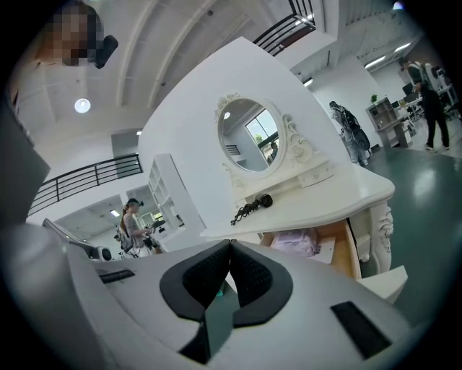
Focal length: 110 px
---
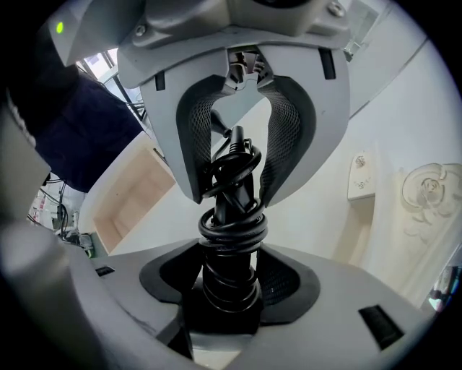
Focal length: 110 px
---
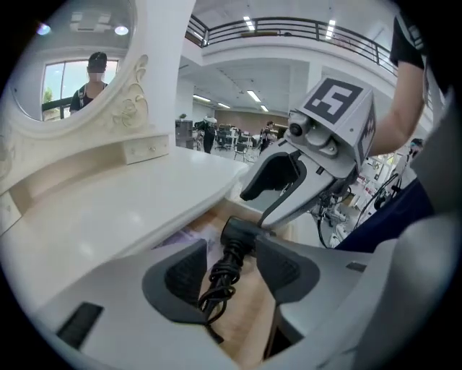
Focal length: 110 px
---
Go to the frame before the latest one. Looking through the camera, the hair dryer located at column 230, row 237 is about 6.3 cm away.
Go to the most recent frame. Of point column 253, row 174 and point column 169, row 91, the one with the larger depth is point column 169, row 91.
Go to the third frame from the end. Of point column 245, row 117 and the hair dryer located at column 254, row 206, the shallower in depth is the hair dryer located at column 254, row 206.
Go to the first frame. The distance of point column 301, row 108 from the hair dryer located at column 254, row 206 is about 63.9 cm.
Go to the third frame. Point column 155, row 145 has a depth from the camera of 32.5 cm.
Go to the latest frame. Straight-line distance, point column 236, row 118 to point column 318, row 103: 536.2 cm.
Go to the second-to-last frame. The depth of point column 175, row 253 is 5.3 cm.
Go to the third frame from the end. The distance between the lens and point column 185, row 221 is 134.6 cm.
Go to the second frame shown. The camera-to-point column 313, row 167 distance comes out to 7.2 cm.
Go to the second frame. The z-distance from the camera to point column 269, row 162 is 10.0 cm.
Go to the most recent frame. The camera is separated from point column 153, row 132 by 30.2 cm.
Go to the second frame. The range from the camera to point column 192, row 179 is 9.7 cm.
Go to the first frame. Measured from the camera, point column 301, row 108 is 48.7 cm away.
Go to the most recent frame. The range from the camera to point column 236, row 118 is 458.2 cm.
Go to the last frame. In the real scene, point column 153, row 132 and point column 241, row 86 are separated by 453.0 cm, point to point.
